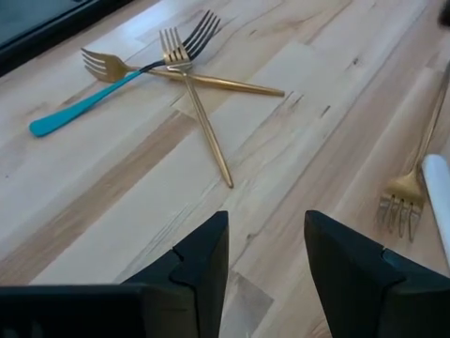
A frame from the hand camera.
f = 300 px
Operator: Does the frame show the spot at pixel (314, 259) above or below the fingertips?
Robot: below
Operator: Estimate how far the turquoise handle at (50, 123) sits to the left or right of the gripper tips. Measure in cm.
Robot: left by 18.4 cm
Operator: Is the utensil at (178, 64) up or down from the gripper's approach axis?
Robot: up
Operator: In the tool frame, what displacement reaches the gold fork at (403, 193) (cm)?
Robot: right by 10.5 cm, down by 3.2 cm, forward by 9.8 cm
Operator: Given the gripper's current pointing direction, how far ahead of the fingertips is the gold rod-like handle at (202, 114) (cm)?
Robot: roughly 17.2 cm
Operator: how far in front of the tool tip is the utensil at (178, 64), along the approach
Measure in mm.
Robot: roughly 226 mm
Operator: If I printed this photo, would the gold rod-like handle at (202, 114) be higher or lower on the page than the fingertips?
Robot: higher
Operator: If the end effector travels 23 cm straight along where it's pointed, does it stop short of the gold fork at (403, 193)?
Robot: no
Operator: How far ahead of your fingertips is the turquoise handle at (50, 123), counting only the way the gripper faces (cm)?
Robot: roughly 17.7 cm
